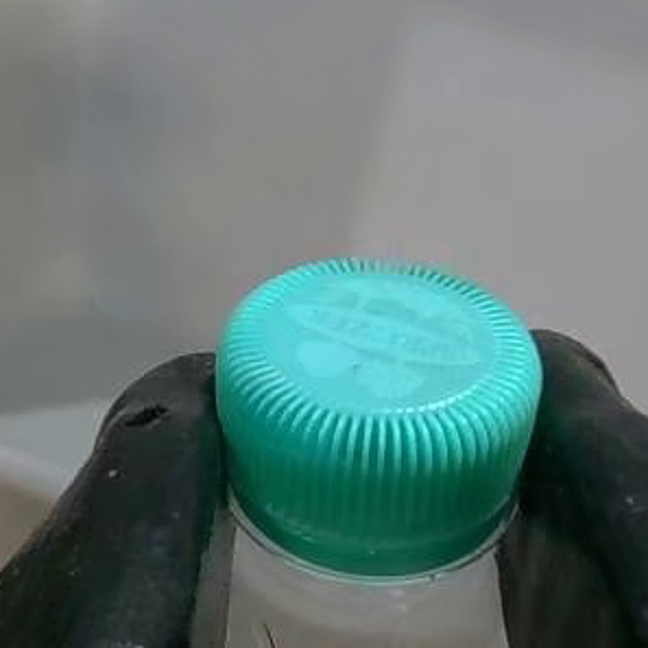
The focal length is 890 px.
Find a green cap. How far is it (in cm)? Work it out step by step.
Location: (380, 382)
Endpoints: (220, 402), (528, 435)
Size in the image = √((528 - 220)² + (435 - 402)²) = 310 px
True size ≈ 2.8 cm
Depth = focal length × true size / size in the image = 890 × 2.8 / 310 = 8.0 cm
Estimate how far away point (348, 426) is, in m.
0.073
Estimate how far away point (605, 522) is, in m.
0.066
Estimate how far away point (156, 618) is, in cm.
6.0
